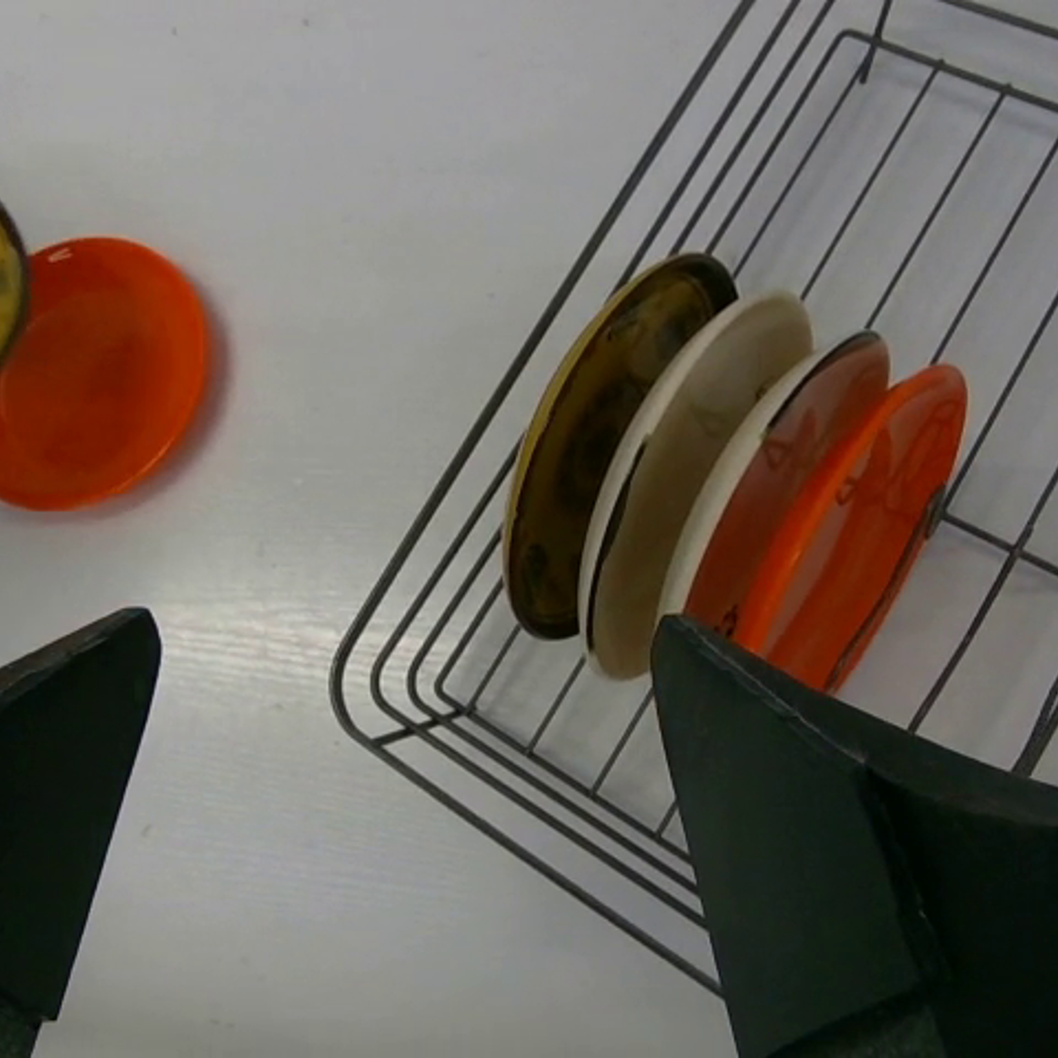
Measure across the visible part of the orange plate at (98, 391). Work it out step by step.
True span ≈ 14.7 cm
Opposite edges: (21, 505), (155, 254)
Span in pixels = √((155 − 21)² + (505 − 254)²) = 285 px
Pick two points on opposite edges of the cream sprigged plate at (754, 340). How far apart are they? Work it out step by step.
True span ≈ 12.5 cm
Opposite edges: (587, 645), (768, 295)
Span in pixels = √((768 − 587)² + (645 − 295)²) = 394 px
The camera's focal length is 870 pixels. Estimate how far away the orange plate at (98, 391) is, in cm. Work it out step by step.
Distance = focal length × true span / span in pixels = 870 × 14.7 / 285 = 44.9 cm
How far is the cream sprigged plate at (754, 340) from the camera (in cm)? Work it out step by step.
Distance = focal length × true span / span in pixels = 870 × 12.5 / 394 = 27.6 cm
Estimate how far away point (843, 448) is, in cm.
24.5
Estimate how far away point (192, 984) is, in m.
0.378
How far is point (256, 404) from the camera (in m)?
0.437
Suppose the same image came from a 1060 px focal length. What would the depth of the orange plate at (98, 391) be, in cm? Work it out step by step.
Distance = focal length × true span / span in pixels = 1060 × 14.7 / 285 = 54.7 cm
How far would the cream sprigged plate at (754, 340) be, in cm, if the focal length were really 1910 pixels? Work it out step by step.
Distance = focal length × true span / span in pixels = 1910 × 12.5 / 394 = 60.6 cm
